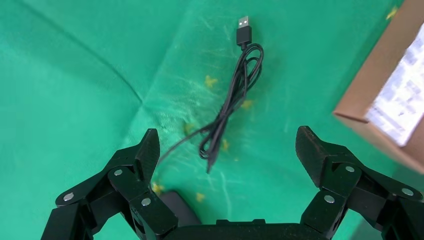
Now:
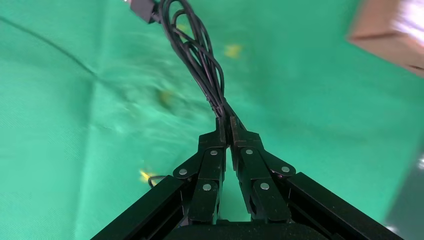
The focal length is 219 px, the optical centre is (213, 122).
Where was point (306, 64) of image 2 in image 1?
[298, 125]
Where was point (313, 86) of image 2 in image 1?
hidden
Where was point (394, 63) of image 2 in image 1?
[363, 137]
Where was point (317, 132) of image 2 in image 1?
[296, 179]
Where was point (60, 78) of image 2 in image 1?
[115, 98]
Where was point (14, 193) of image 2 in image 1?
[48, 180]
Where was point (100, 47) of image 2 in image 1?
[151, 82]
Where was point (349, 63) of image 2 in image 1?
[330, 130]
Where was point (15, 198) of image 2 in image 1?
[47, 184]
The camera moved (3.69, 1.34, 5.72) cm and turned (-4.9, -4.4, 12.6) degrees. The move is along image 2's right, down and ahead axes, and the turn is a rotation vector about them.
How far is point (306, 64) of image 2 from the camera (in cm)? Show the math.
Match in image 1: (298, 125)
Lens distortion: small
Without the rotation = (298, 125) rotated by (4.9, 4.4, -12.6) degrees = (315, 85)
Shift in y = 85 - 64 = 21 px
Pixels from centre = 85 - 122 = -37 px
Depth = (focal length × move down - pixels from centre × move ahead) / shift = (219 × 1.34 - (-37) × 5.72) / 21 = (293.46 - (-211.64)) / 21 = 505.1 / 21 = 24.1 cm
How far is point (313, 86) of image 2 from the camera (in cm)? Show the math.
Match in image 1: hidden, so can't triangulate
Estimated depth ≈ 25.4 cm
